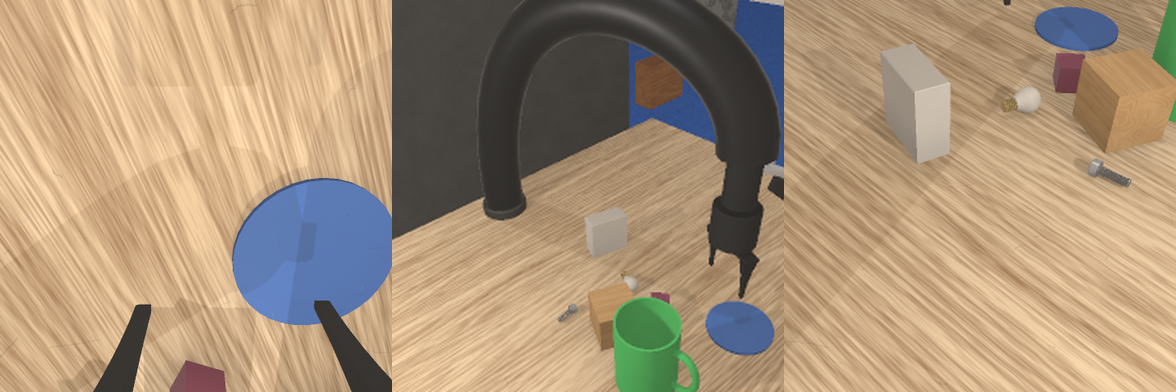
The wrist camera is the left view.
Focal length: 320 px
Q1. Please determine how far apart the surface at (323, 58) and the coaster near (313, 250) are.
A1. 103 mm

Q2. Along the viewing direction, how far away is the coaster near (313, 250)?
A2. 181 mm

Q3. Guess how far the surface at (323, 58) is from the lens.
A3. 149 mm

Q4. Between the surface at (357, 123) and the surface at (369, 296), how far is it?
A4. 109 mm

Q5. What's the camera's distance to the surface at (357, 123)?
A5. 160 mm

Q6. ok so the surface at (82, 82) and the surface at (369, 296), which one is further away from the camera in this shot
A6. the surface at (369, 296)

Q7. What's the range from the camera to the surface at (310, 193)?
A7. 169 mm

Q8. Please tell me the depth of the surface at (13, 278) as seen from the camera.
A8. 189 mm

